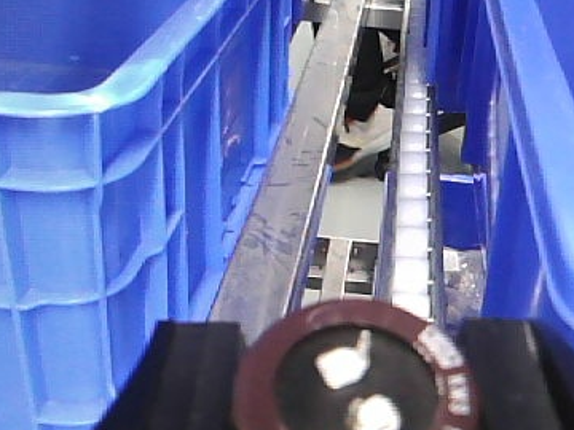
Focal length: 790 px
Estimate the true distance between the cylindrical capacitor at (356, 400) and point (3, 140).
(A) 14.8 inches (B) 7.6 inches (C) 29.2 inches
B
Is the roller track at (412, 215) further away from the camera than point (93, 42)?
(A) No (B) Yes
A
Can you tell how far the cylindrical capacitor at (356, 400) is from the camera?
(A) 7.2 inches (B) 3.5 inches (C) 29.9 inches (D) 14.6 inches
B
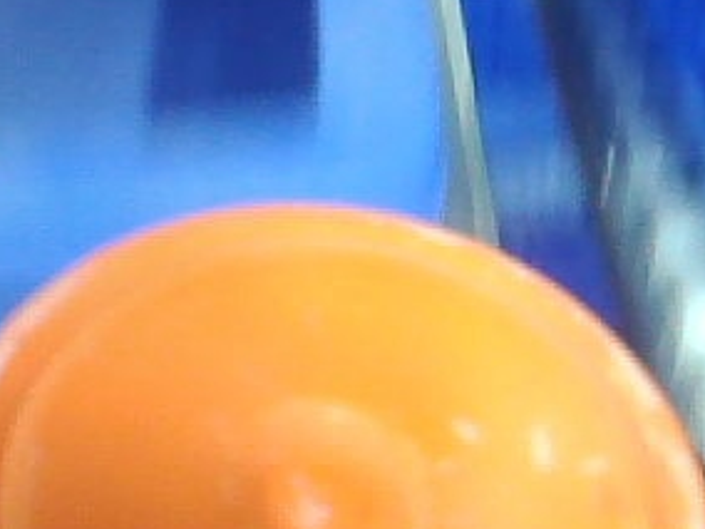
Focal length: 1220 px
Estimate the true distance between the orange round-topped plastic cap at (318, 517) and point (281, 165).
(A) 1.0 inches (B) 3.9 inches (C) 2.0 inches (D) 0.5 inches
B
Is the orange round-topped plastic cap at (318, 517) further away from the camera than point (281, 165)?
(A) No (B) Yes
A
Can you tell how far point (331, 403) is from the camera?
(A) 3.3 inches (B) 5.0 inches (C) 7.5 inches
A
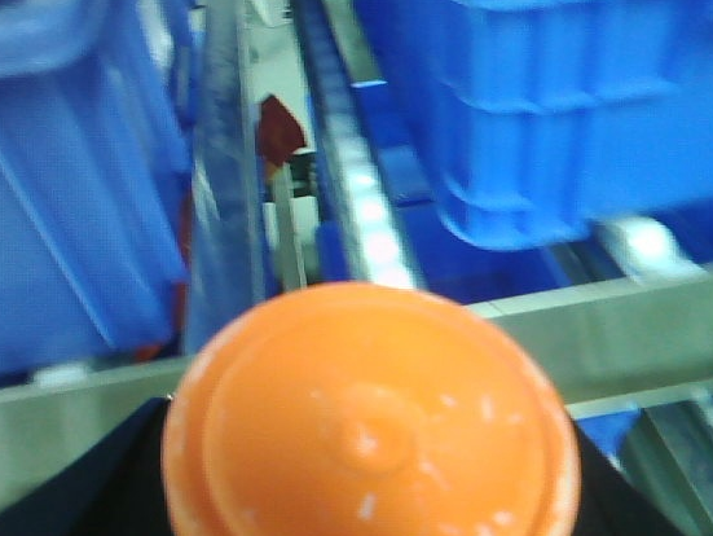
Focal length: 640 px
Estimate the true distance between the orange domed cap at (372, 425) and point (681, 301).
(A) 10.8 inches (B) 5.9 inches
A
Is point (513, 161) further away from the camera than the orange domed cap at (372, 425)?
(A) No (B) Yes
B
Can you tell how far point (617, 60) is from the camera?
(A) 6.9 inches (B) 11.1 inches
B
